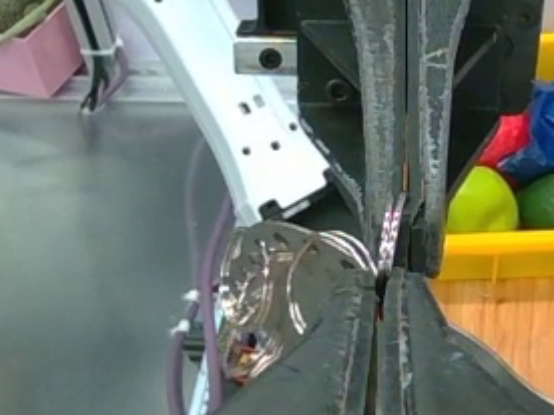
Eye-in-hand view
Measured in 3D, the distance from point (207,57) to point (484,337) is 11.4 in.
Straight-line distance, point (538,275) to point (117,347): 12.8 in.
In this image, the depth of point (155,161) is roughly 31.4 in.
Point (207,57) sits 21.0 in from the camera.
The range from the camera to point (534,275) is 25.5 in.
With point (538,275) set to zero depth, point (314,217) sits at -4.6 in.
